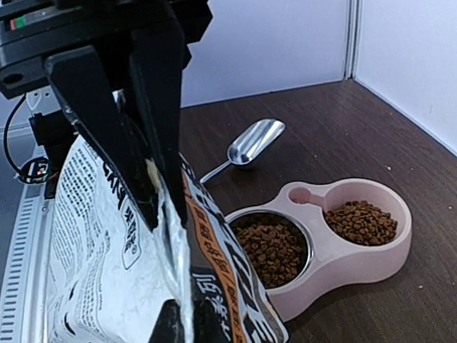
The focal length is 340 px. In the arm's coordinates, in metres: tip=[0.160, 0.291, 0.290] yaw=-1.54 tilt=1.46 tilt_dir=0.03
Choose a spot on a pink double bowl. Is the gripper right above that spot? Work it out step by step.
Pink double bowl: pixel (379, 256)
Where the gripper would land: (188, 313)
Offset right in the image ≈ 0.220 m
Offset up in the image ≈ 0.172 m
Image right, in the arm's axes = (cos(yaw), sin(yaw)) = (cos(-1.54), sin(-1.54)) = (0.031, -1.000)
Image up, in the arm's axes = (-sin(yaw), cos(yaw)) = (1.000, 0.031)
Move = offset right × image right + offset up × image up = 0.220 × (0.031, -1.000) + 0.172 × (1.000, 0.031) = (0.179, -0.215) m
Target = tip + move = (0.160, 0.291) + (0.179, -0.215) = (0.339, 0.076) m
Length of the move = √(0.179² + (-0.215)²) = 0.280 m
Lined up (within 0.02 m)? 0.280 ≥ 0.02, so no
